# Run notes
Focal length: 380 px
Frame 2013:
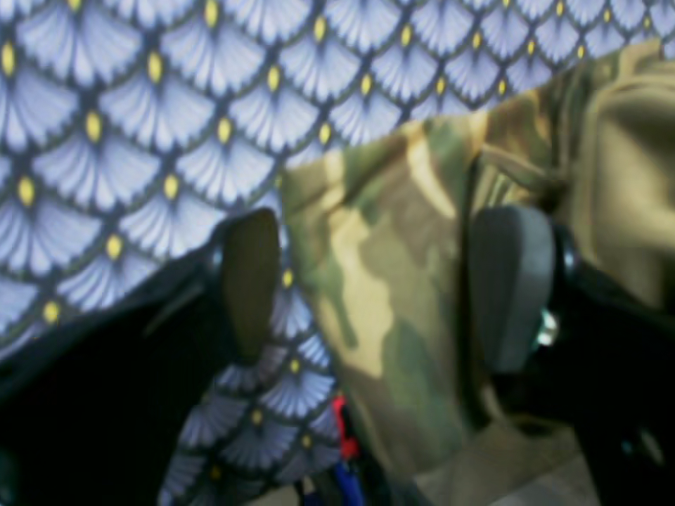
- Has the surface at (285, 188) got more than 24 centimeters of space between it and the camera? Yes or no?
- no
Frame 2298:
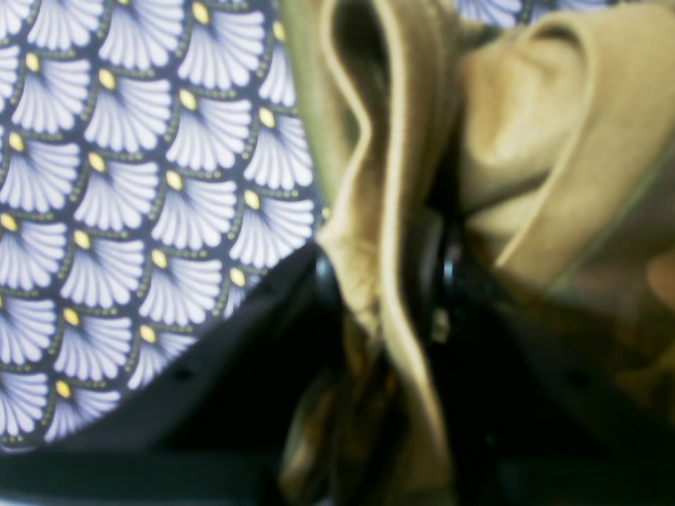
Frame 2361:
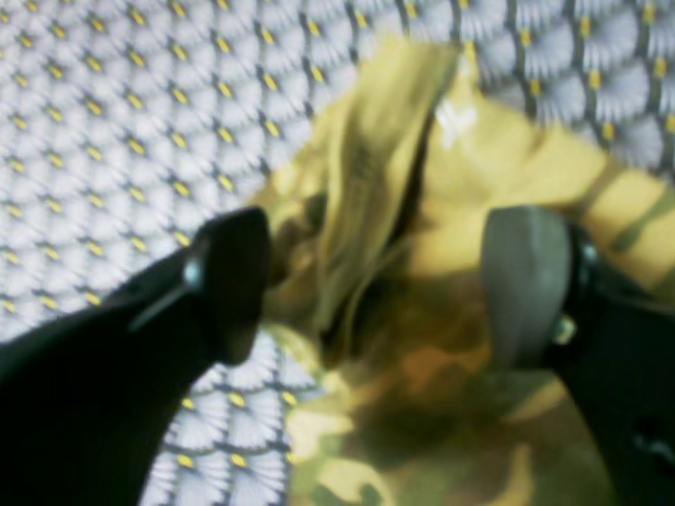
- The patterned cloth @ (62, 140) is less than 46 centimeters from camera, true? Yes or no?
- yes
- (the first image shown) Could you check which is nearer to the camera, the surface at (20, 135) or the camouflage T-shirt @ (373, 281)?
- It looks like the surface at (20, 135) is nearer.
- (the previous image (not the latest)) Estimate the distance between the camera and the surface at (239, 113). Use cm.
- I'd say 12.2 centimeters.
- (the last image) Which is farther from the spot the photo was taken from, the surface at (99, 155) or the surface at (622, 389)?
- Probably the surface at (99, 155).
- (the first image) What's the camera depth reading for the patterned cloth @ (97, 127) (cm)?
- The patterned cloth @ (97, 127) sits about 12.7 centimeters away.
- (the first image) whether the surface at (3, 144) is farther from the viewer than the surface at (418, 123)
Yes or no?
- no
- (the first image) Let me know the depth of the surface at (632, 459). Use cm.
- About 6.1 centimeters.
